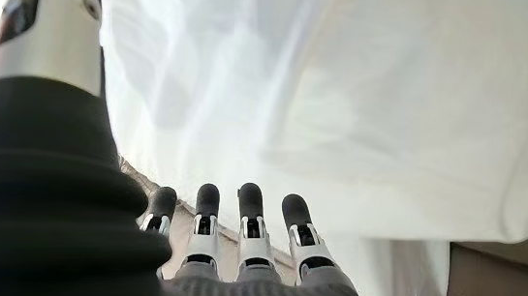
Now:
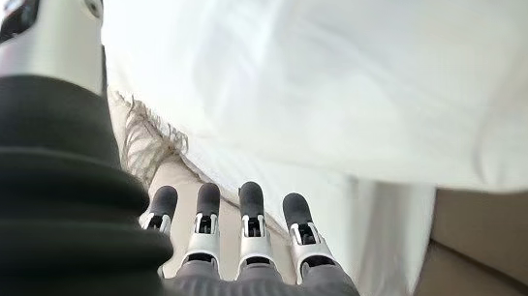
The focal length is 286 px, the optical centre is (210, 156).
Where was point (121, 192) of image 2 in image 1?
on the gripper
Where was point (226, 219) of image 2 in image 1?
hidden
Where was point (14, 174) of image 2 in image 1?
on the gripper
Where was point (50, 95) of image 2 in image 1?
on the gripper
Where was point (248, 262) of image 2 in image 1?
on the gripper
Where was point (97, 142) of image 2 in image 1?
on the gripper
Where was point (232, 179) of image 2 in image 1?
hidden
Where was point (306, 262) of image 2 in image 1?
on the gripper
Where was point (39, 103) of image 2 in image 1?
on the gripper
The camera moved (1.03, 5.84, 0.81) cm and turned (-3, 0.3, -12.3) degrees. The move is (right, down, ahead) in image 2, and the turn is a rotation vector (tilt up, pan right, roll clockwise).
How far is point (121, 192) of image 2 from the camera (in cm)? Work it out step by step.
Same point in image 1: it moves with the camera, so can't triangulate
Estimated depth ~ 5.9 cm
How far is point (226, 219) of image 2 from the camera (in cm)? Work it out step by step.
Same point in image 1: hidden, so can't triangulate
Estimated depth ~ 60.6 cm
